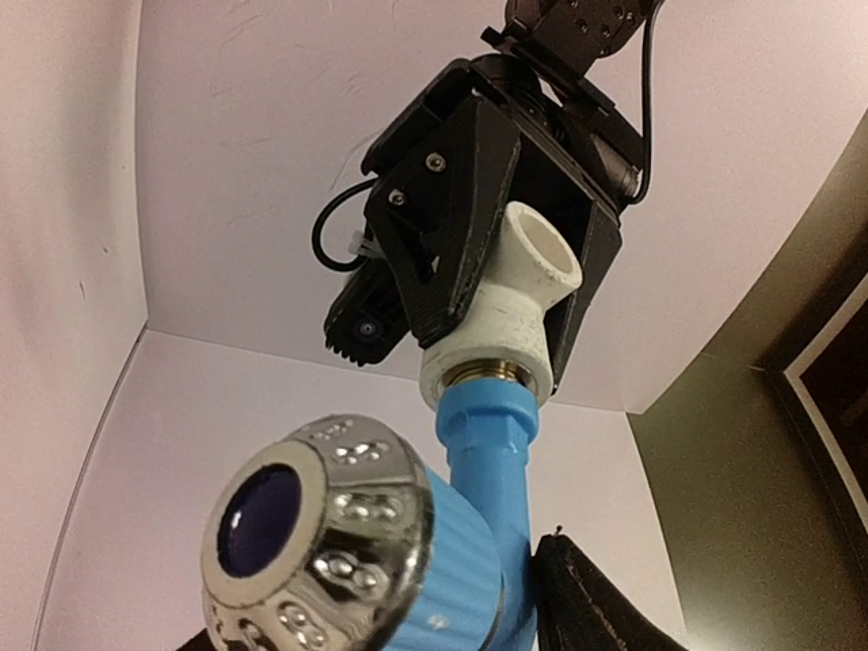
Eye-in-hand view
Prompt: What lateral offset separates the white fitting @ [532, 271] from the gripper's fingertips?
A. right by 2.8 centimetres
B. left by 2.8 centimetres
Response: A. right by 2.8 centimetres

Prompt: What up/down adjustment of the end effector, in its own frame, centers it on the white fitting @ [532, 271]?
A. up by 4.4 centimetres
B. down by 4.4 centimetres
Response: A. up by 4.4 centimetres

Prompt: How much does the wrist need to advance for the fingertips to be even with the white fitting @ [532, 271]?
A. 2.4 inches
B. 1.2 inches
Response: A. 2.4 inches

